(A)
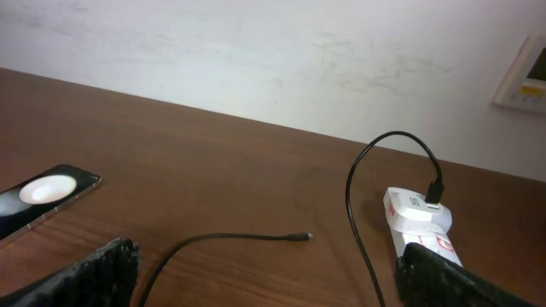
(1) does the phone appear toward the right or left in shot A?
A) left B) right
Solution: A
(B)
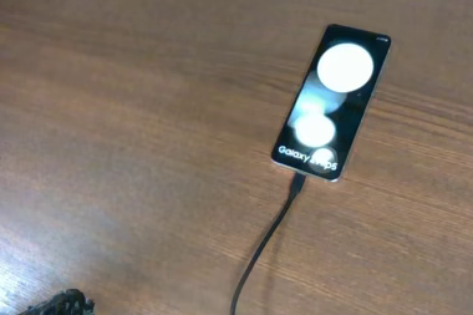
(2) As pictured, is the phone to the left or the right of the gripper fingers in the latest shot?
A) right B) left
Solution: A
